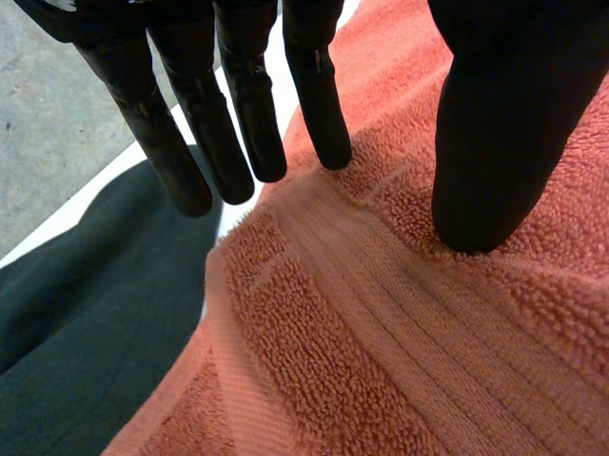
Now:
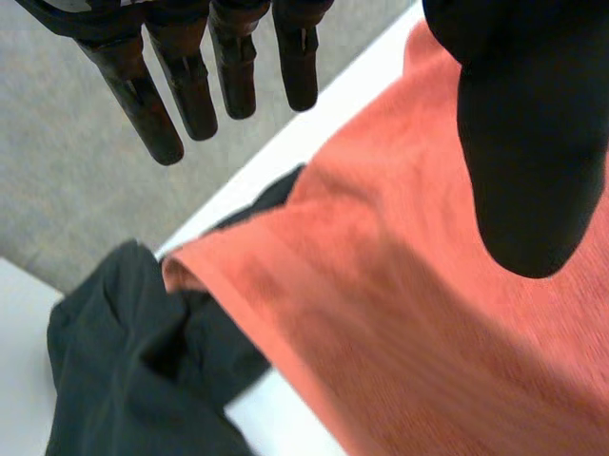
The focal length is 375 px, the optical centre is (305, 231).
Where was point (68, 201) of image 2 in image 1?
out of view
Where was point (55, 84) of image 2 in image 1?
out of view
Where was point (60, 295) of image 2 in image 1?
out of view
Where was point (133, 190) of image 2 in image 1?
out of view
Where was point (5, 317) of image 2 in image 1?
out of view
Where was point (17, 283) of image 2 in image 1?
out of view
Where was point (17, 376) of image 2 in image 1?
out of view
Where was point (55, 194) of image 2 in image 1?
out of view
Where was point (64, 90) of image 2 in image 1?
out of view
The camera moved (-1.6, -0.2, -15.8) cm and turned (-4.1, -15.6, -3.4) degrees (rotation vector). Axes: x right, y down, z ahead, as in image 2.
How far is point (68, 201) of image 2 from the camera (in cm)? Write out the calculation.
In image 1: out of view, so can't triangulate
Depth by eye ≈ 60.9 cm
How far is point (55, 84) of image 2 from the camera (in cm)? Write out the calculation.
In image 1: out of view, so can't triangulate
Depth by eye ≈ 54.9 cm
